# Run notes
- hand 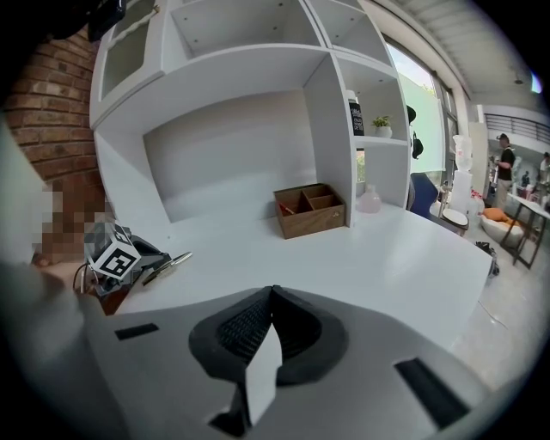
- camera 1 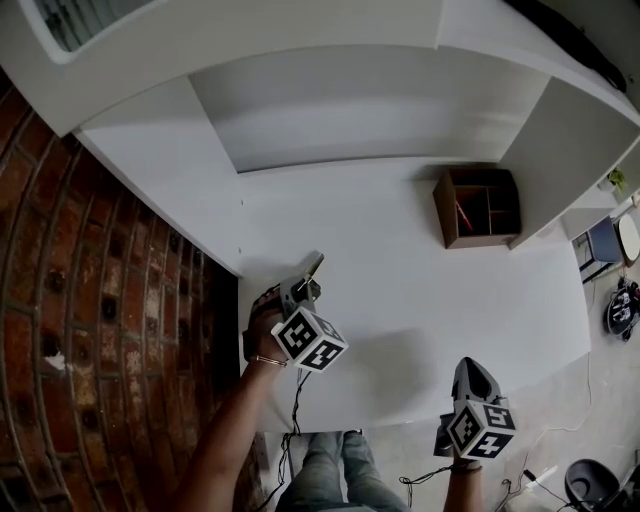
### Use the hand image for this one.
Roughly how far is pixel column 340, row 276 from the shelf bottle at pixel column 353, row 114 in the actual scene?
42.2 cm

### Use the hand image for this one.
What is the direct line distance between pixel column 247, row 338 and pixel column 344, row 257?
25.6 cm

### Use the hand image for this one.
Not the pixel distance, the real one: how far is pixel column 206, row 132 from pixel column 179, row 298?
61.0 cm

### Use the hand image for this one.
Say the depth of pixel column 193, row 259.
35.3 cm

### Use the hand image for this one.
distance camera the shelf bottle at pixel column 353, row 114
27.2 cm

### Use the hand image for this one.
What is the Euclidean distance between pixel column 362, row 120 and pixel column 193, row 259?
66.1 cm

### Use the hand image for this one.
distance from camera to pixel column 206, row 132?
45.9 cm

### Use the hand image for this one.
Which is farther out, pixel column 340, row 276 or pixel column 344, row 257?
Pixel column 344, row 257

